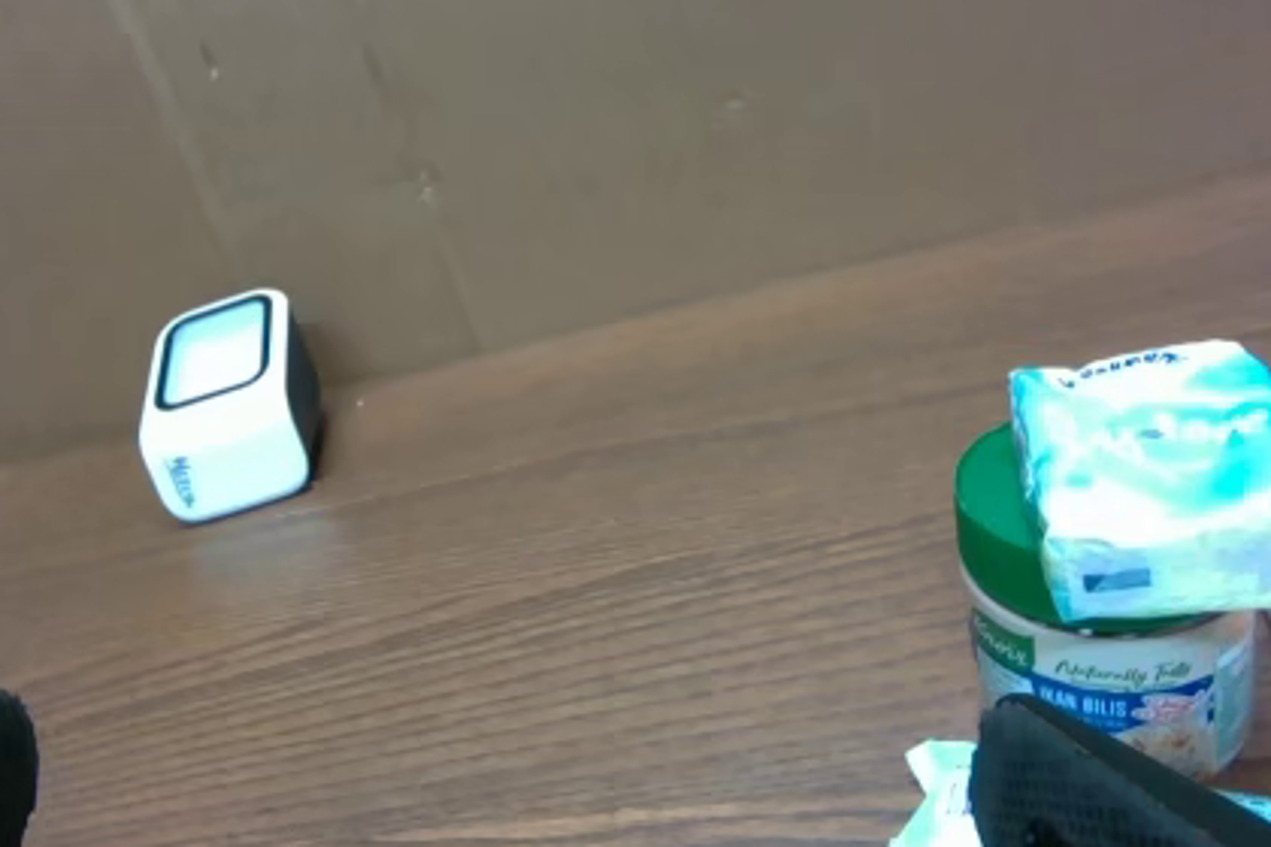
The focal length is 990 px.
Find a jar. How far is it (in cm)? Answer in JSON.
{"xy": [1145, 676], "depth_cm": 21.7}
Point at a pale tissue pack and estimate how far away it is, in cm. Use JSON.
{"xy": [1178, 476], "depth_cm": 19.9}
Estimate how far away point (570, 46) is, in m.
0.56
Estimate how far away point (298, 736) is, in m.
0.38
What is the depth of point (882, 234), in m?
0.58
